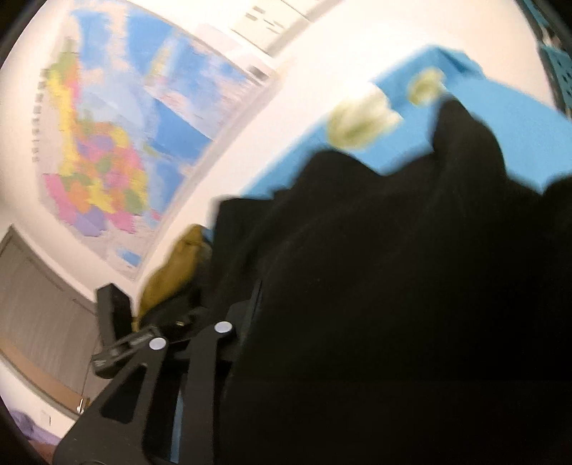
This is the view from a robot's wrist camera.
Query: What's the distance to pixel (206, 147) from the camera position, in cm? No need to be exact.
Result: Seen from the camera, pixel (206, 147) lies at a depth of 38 centimetres.
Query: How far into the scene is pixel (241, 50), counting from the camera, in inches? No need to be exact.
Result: Pixel (241, 50) sits 10 inches from the camera.
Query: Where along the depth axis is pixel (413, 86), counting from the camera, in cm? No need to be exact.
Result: Pixel (413, 86) lies at roughly 25 centimetres from the camera.
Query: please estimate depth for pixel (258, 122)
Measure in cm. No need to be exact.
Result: The z-distance from the camera to pixel (258, 122) is 35 centimetres.
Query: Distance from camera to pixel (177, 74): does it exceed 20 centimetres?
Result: Yes
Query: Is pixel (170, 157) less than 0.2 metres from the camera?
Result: No
